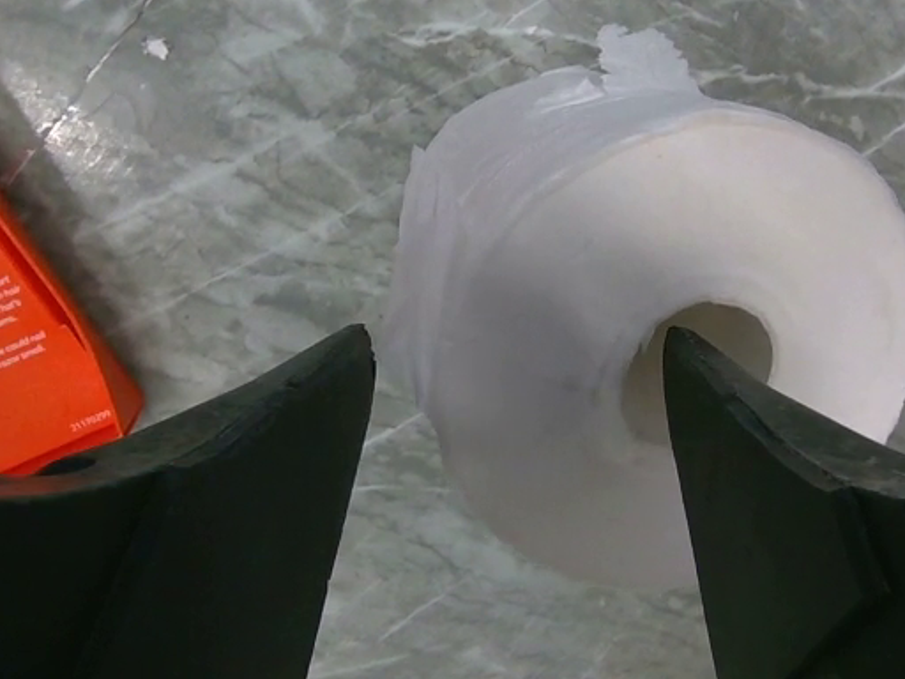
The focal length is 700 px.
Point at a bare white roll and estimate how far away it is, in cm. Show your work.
Pixel: (587, 207)
Edges: (442, 448), (844, 146)
Size in pixels = √((844 - 442)² + (448 - 146)²) = 503 px
True size ≈ 9.8 cm
Depth = focal length × true size / size in pixels = 700 × 9.8 / 503 = 13.6 cm
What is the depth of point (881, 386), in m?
0.157
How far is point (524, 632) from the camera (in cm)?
28.8
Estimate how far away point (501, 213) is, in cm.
12.5
